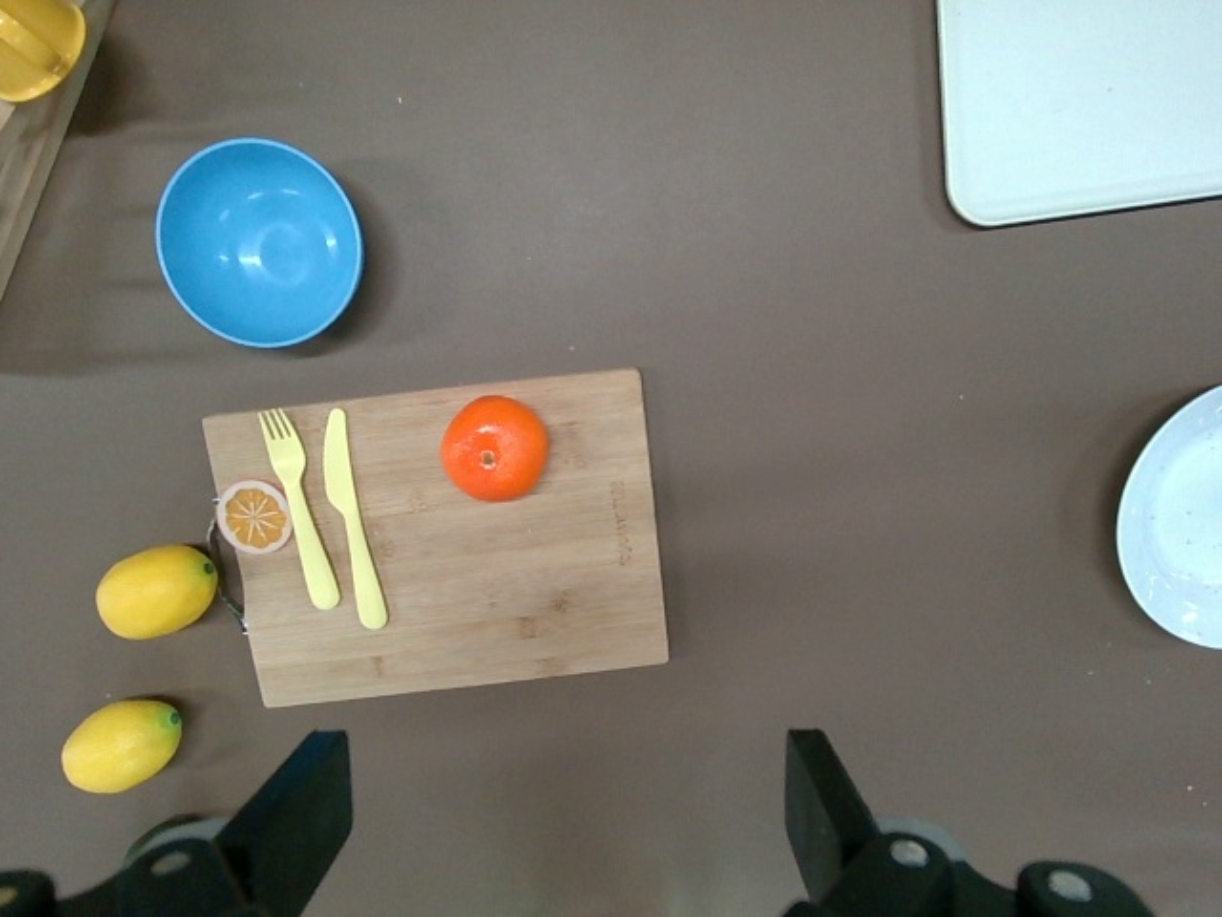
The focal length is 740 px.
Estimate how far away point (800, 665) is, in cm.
61.4
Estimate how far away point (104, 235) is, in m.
0.537
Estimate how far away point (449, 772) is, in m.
0.620
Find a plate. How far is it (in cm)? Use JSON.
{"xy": [1169, 526], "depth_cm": 59.8}
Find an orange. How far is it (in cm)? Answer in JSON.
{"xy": [493, 444], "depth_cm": 50.5}
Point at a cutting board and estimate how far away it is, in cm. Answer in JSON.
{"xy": [541, 583], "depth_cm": 58.1}
